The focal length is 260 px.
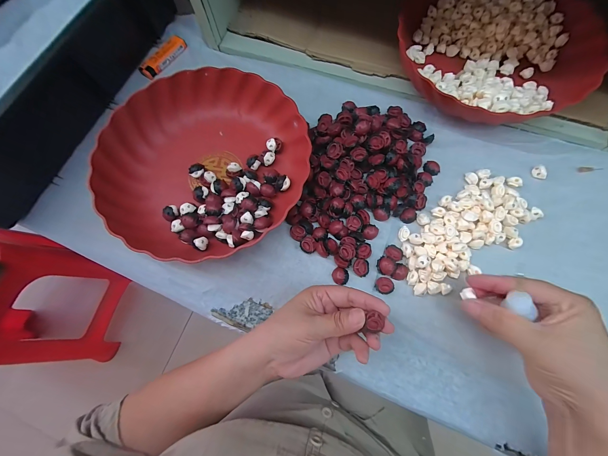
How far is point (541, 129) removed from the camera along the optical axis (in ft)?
1.14

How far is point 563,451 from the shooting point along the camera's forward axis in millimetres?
205

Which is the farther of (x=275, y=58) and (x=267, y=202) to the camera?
(x=275, y=58)

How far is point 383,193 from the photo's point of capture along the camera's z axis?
1.019ft

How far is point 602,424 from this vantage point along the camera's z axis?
0.18 metres

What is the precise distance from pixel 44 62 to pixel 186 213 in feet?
0.73

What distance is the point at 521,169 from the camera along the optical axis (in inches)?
13.01

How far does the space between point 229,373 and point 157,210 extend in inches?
8.47

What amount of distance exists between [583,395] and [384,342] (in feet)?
0.48

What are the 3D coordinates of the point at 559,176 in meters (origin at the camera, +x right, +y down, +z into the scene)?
(0.318, -0.064, 0.325)

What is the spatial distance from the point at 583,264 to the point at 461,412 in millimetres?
218

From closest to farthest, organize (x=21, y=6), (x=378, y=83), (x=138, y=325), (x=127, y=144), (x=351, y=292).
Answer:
(x=351, y=292), (x=127, y=144), (x=378, y=83), (x=21, y=6), (x=138, y=325)

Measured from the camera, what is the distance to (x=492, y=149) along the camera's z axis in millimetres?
335

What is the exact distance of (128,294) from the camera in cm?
97.6

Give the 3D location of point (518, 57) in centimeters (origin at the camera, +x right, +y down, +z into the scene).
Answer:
(29.5, -23.5, 35.9)

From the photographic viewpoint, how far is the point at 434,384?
26.8 centimetres

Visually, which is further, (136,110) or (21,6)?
(21,6)

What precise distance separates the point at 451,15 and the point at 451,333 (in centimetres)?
42.7

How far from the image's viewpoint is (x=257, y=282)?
0.971 feet

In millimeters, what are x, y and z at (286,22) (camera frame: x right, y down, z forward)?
(-28, -316, 400)

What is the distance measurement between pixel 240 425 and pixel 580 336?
0.925 feet

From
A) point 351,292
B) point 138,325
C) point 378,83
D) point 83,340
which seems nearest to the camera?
point 351,292

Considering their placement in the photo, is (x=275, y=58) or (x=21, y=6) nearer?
(x=275, y=58)
